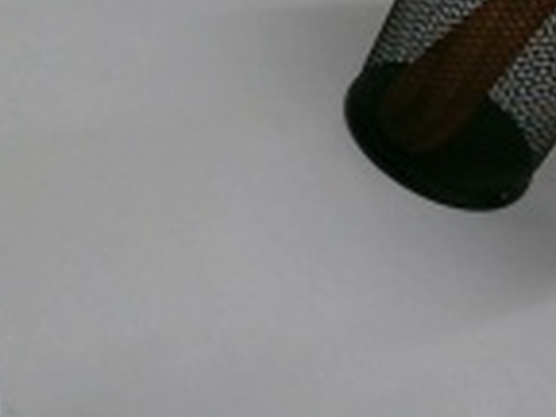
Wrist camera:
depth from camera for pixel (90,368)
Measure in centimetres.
22.1 cm.

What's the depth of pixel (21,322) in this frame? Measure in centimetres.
Pixel (21,322) sits about 22.5 cm away.

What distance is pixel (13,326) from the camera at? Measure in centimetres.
Its depth is about 22.3 cm.

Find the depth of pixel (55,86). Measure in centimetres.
Approximately 29.5 cm.

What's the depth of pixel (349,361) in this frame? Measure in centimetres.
24.9 cm or so.

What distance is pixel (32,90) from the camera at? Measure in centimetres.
About 29.0 cm.

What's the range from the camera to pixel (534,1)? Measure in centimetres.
I'd say 26.0 cm.

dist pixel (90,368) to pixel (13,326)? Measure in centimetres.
Looks like 2.3 cm.

